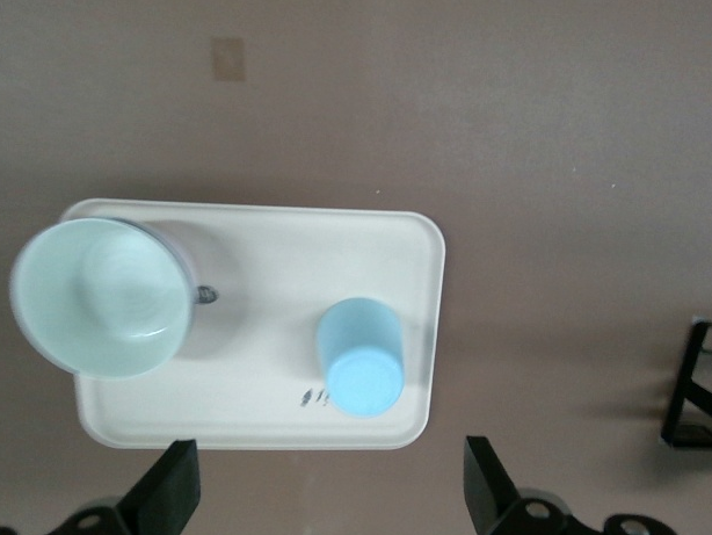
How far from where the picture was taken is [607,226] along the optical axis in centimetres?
38.1

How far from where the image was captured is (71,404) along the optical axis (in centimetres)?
39.2

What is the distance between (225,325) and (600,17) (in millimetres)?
382

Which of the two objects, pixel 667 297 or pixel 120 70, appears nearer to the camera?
pixel 120 70

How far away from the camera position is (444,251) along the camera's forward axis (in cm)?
37.3

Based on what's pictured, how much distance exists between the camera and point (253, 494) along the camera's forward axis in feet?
1.40

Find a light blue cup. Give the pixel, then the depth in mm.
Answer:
(361,356), 306 mm

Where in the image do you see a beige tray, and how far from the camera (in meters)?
(277, 243), 0.367 meters

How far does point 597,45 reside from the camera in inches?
13.54

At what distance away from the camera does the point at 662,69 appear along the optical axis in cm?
35.1

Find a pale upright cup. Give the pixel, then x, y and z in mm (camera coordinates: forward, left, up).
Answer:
(100, 297), at (352, 200, -24)

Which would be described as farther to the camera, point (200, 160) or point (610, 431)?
point (610, 431)

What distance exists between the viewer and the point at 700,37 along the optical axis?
347 mm

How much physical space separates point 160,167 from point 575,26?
334mm

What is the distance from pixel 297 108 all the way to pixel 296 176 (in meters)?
0.05

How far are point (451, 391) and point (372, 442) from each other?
0.290ft

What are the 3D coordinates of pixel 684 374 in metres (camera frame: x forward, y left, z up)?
(0.418, -0.313, -0.101)

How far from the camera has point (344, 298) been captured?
0.38m

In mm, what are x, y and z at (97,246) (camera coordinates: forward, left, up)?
(338, 193, 16)
